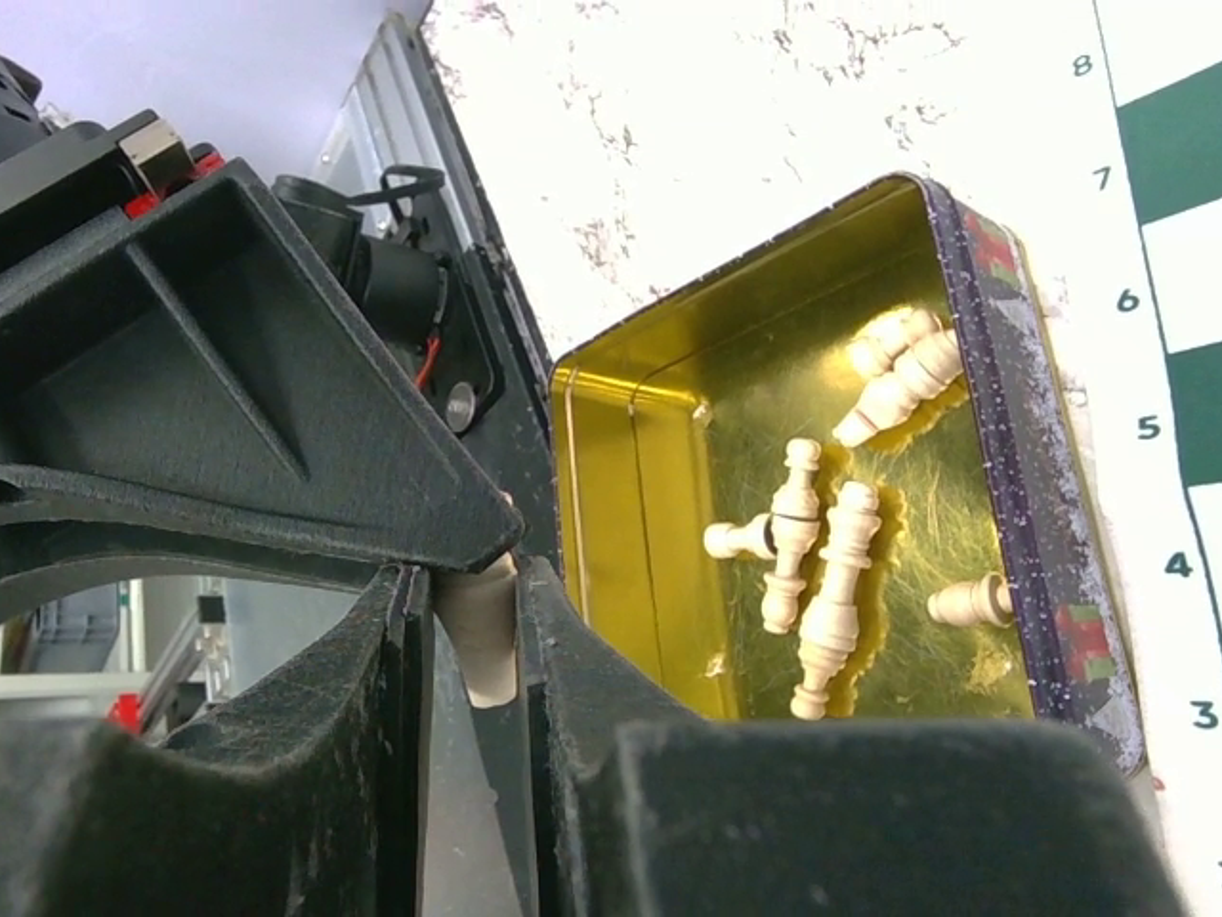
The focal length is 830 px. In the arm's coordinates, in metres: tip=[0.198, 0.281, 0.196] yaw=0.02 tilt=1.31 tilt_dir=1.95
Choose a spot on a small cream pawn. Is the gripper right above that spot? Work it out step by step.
Small cream pawn: pixel (797, 505)
Spot straight below the gripper: (477, 568)
Gap right in the picture ≈ -0.045 m, after correcting for the viewing angle (in raw pixels, the point is right of the landing spot)
Gap up in the picture ≈ 0.040 m
Picture right, in the arm's axes = (cos(yaw), sin(yaw)) = (cos(0.02), sin(0.02)) = (1.000, 0.020)
Picture up, in the arm's axes = (-sin(yaw), cos(yaw)) = (-0.020, 1.000)
Move = gap right × picture right + gap up × picture up = -0.045 × (1.000, 0.020) + 0.040 × (-0.020, 1.000) = (-0.046, 0.039) m
Goal = tip + move = (0.198, 0.281) + (-0.046, 0.039) = (0.152, 0.320) m
Distance to move = √((-0.046)² + 0.039²) = 0.060 m
Lined up (within 0.02 m)? 0.060 ≥ 0.02, so no
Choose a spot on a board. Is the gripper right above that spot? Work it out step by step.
Board: pixel (1196, 167)
Spot straight below the gripper: (477, 568)
Gap right in the picture ≈ 0.078 m
Gap up in the picture ≈ 0.111 m
Picture right, in the arm's axes = (cos(yaw), sin(yaw)) = (cos(0.02), sin(0.02)) = (1.000, 0.020)
Picture up, in the arm's axes = (-sin(yaw), cos(yaw)) = (-0.020, 1.000)
Move = gap right × picture right + gap up × picture up = 0.078 × (1.000, 0.020) + 0.111 × (-0.020, 1.000) = (0.076, 0.113) m
Goal = tip + move = (0.198, 0.281) + (0.076, 0.113) = (0.274, 0.394) m
Distance to move = √(0.076² + 0.113²) = 0.136 m
Lined up (within 0.02 m)? 0.136 ≥ 0.02, so no
